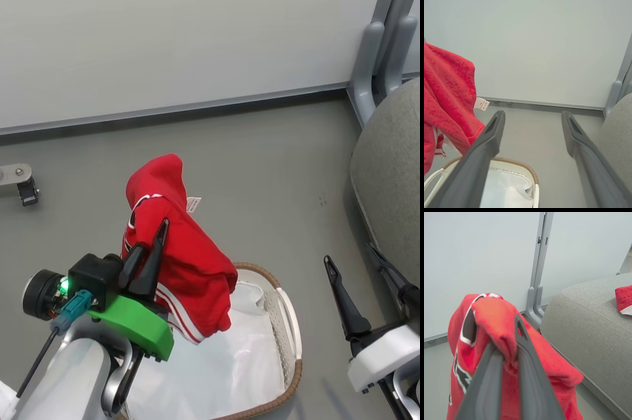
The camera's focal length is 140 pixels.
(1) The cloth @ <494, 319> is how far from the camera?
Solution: 79 mm.
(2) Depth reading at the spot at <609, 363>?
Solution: 454 mm.
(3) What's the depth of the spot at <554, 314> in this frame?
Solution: 590 mm.
